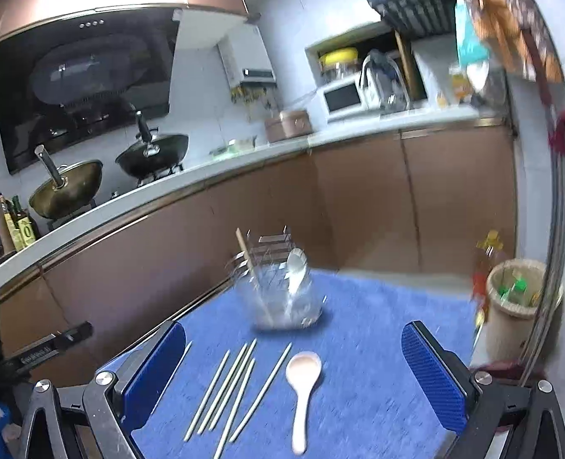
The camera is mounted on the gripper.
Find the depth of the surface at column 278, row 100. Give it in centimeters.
176.0 centimeters from the camera.

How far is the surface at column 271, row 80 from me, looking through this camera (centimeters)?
157.0 centimeters or so.

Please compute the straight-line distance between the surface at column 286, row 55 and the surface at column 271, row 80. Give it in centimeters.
Just about 25.0 centimeters.

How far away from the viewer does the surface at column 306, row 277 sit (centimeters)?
I'd say 41.2 centimeters.

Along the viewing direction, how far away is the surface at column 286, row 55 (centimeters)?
156.4 centimeters or so.

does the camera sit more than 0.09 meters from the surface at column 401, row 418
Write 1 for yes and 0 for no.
1

